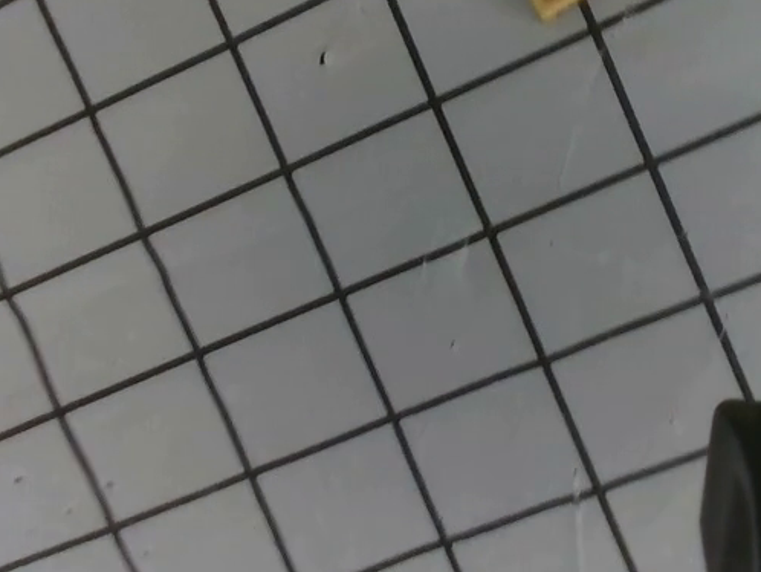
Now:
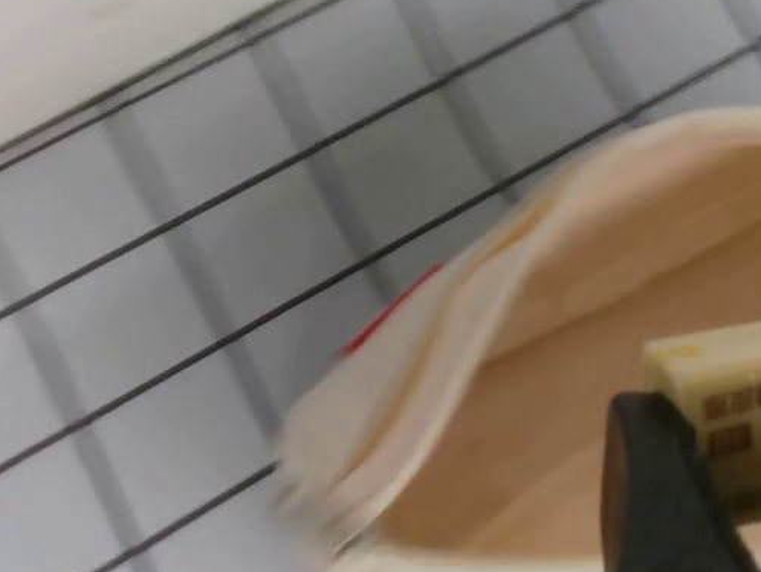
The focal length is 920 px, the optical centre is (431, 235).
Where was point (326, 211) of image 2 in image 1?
out of view
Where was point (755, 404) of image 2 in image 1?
moved
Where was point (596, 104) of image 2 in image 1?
out of view
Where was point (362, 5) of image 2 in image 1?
out of view
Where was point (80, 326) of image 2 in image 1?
out of view
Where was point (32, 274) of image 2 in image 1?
out of view
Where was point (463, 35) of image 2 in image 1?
out of view
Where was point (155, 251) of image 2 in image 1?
out of view
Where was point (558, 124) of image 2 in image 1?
out of view
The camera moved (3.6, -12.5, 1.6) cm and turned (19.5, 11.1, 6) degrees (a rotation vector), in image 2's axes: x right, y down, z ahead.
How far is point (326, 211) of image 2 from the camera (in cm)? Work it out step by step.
Match in image 1: out of view, so can't triangulate
Depth by eye: about 30.3 cm
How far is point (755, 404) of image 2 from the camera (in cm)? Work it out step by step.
Match in image 1: it moved, so can't triangulate
Depth by eye: about 11.0 cm
